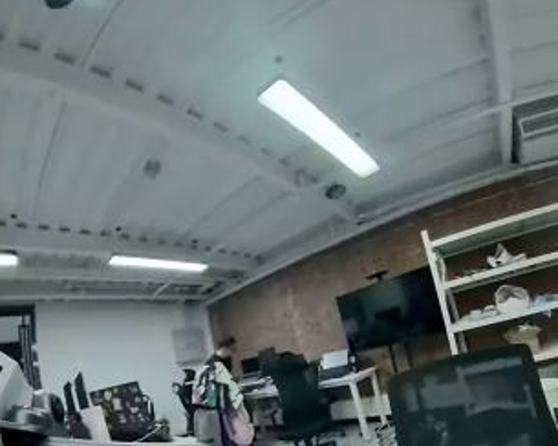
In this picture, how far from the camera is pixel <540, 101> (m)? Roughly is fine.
It's 1.94 metres away.

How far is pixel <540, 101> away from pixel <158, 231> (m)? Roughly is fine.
They're about 4.48 metres apart.

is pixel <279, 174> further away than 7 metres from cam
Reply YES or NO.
NO

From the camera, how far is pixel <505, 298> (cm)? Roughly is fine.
Approximately 192 centimetres.

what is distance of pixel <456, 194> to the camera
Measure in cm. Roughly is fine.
309 centimetres or so.

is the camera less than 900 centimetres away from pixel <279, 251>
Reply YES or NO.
YES

